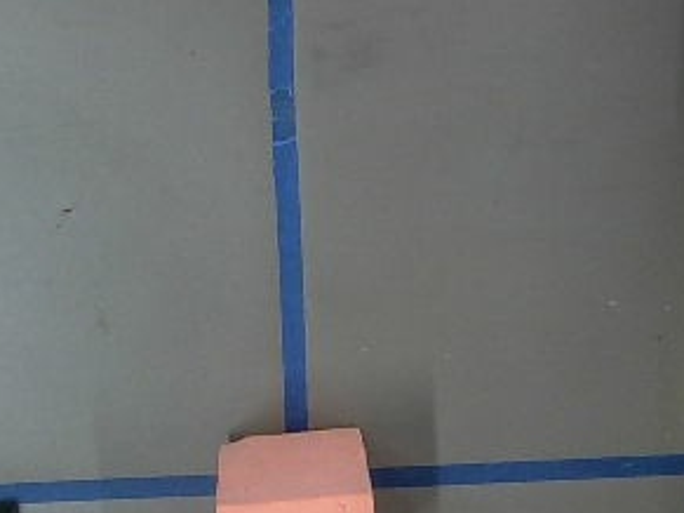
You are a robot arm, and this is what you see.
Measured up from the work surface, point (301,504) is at 6cm.
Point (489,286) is 0cm above the work surface.
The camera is 45cm above the work surface.
